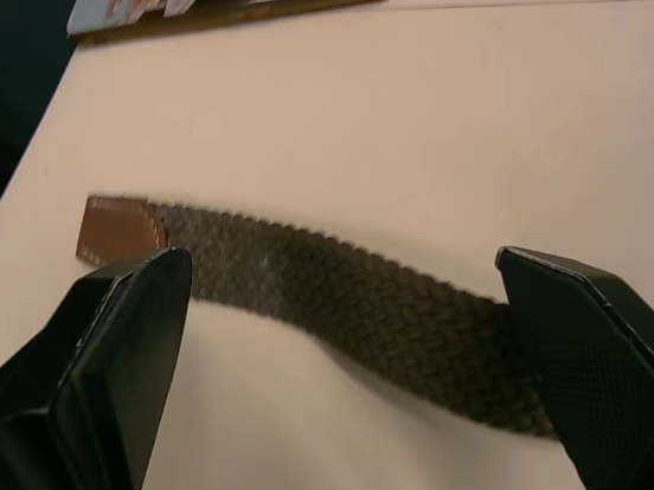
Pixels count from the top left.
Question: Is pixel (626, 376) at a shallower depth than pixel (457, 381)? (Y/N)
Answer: Y

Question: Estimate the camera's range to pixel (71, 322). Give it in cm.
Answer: Approximately 6.3 centimeters

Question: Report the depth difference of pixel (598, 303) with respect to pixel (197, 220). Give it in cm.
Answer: Approximately -7.5 centimeters

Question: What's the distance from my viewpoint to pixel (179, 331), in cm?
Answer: Approximately 9.6 centimeters

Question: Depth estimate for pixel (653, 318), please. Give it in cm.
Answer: Approximately 6.7 centimeters

